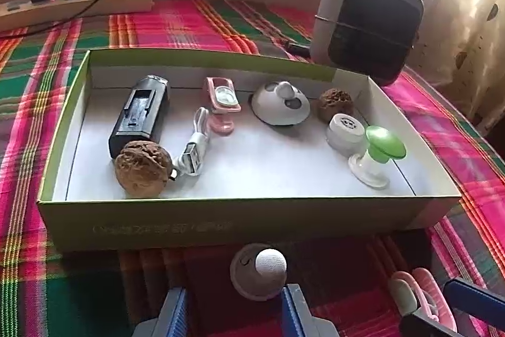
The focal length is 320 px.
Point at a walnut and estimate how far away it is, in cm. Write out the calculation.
Position in the image: (141, 164)
Opposite edges: (114, 169), (172, 169)
Apparent size = 172 - 114 = 58 px
Actual size ≈ 2.9 cm
Distance from the camera = focal length × actual size / apparent size = 320 × 2.9 / 58 = 16.0 cm
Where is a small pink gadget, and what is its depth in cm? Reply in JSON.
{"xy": [221, 92], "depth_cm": 20.1}
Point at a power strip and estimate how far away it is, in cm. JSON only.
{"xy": [1, 18], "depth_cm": 26.7}
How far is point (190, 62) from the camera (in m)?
0.22
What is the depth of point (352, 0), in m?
0.25
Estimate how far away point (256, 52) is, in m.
0.31
